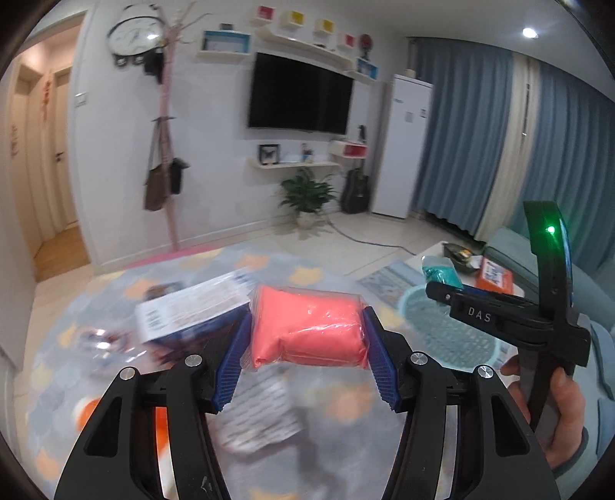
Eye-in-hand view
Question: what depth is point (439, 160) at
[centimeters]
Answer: 236cm.

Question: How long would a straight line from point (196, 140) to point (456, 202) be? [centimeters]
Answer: 267cm.

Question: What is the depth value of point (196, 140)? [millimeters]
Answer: 1375mm.

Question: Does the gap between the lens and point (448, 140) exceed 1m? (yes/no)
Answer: Yes.

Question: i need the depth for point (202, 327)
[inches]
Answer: 7in.

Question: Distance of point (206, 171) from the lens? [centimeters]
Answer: 154cm.

